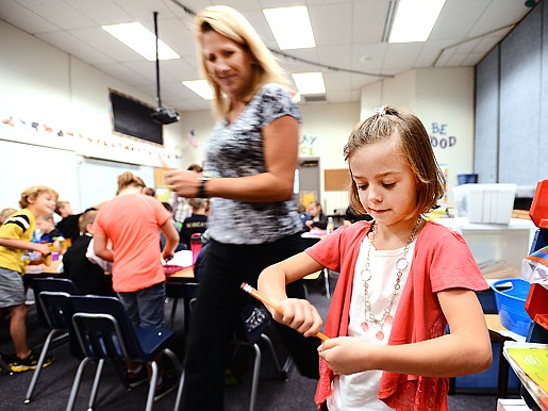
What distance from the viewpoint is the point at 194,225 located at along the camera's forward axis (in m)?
3.61

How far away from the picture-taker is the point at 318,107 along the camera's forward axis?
25.9 feet

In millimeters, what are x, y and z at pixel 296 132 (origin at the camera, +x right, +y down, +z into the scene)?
(76, -244, 1012)

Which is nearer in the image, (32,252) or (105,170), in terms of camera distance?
(32,252)

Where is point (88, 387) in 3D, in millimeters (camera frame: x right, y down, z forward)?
(-1291, 1267, 2158)

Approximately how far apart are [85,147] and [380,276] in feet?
19.1

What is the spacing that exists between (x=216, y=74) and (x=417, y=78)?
18.2 ft

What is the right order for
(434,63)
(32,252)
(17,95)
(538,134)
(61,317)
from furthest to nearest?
(434,63), (17,95), (538,134), (32,252), (61,317)

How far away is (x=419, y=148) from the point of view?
24.4 inches

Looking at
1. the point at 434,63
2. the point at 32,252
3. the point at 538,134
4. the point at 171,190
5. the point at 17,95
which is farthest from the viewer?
the point at 434,63

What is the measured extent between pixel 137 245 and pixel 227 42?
1.56 metres

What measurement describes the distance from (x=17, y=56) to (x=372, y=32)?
16.1 ft

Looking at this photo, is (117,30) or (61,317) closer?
(61,317)

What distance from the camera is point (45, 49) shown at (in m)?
4.60

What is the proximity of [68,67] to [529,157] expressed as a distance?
268 inches

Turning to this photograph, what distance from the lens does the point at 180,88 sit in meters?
6.63

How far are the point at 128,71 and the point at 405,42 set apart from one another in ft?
15.8

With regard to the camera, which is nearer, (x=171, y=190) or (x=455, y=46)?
(x=171, y=190)

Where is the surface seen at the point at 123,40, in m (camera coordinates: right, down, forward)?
(-2.22, -2.45, 4.57)

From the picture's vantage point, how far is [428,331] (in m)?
0.61

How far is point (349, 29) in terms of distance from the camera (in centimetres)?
421

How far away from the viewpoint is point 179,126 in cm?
835

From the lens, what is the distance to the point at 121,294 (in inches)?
82.3
